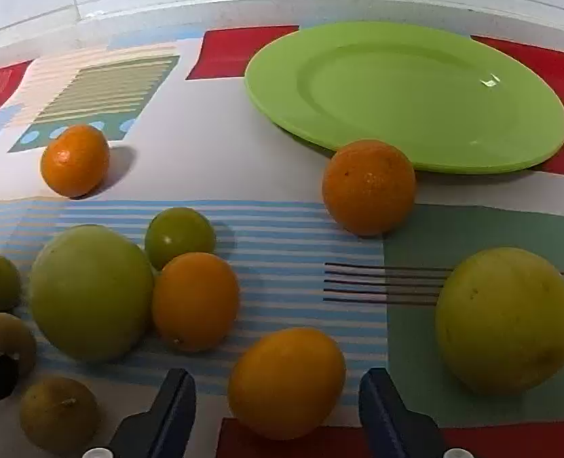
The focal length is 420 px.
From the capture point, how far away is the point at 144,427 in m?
0.082

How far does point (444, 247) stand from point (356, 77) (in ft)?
0.530

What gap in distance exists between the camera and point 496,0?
0.315 meters

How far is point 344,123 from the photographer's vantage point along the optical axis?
0.235 meters

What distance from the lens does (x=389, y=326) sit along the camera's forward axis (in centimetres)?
15.0

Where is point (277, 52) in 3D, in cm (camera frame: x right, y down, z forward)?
(-0.3, -13.2, 29.2)

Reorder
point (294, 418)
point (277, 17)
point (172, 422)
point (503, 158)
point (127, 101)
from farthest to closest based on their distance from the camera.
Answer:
point (277, 17) > point (127, 101) > point (503, 158) > point (294, 418) > point (172, 422)

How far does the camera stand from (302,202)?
20.0 centimetres

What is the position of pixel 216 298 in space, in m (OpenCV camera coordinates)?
(-0.021, 0.023, 0.135)

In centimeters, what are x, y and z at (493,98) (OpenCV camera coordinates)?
(14.7, -9.4, 25.6)

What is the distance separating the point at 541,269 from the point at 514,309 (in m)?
0.019

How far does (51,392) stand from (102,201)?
123 mm

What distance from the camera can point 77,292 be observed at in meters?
0.121

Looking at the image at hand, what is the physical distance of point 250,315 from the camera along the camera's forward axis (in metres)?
0.157

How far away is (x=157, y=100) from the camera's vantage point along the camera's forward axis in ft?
0.948

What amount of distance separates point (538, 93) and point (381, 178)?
185 millimetres

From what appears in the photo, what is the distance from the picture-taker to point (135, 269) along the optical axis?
0.135 m

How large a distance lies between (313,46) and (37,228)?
236 millimetres

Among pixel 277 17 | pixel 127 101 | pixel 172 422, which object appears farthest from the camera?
pixel 277 17

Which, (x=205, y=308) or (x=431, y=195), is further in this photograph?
(x=431, y=195)

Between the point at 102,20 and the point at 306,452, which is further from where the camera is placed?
the point at 102,20

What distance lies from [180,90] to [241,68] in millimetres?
52

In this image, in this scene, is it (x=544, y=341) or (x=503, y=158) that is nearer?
(x=544, y=341)
